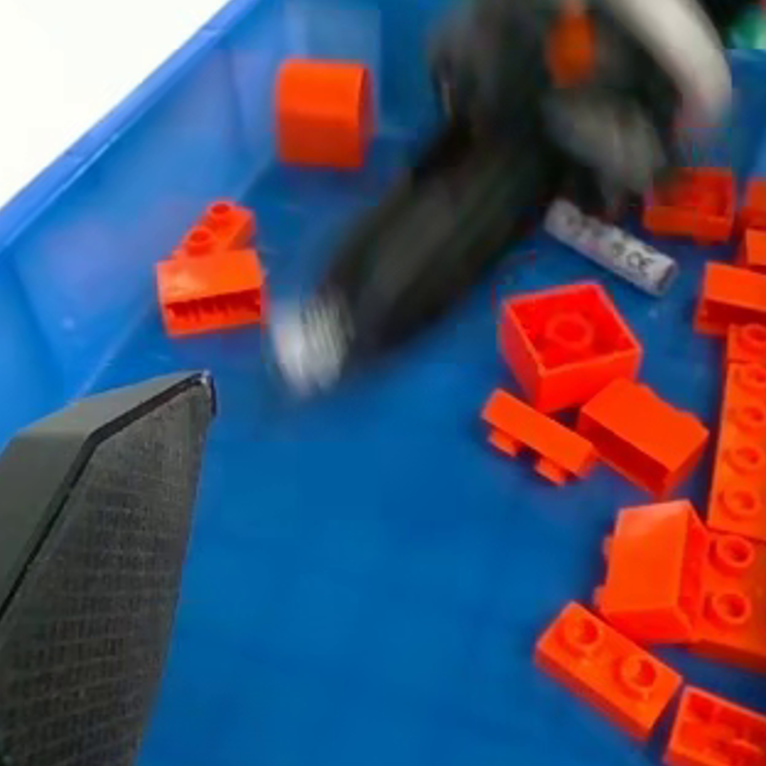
Input: With a depth crop keeping only points farther than some threshold, which of the silvery battery seen at (595, 239) or the orange brick seen at (585, 654) could be kept while the other is removed?
(A) the orange brick
(B) the silvery battery
Output: (B) the silvery battery
Input: To bring the camera into contact with one of the silvery battery seen at (595, 239) or the orange brick seen at (585, 654), which needs more travel?
(A) the orange brick
(B) the silvery battery
Output: (B) the silvery battery
Input: Starting from the centre of the picture, which direction leads away from the silvery battery seen at (595, 239), right or left?
(A) left
(B) right
Output: (A) left
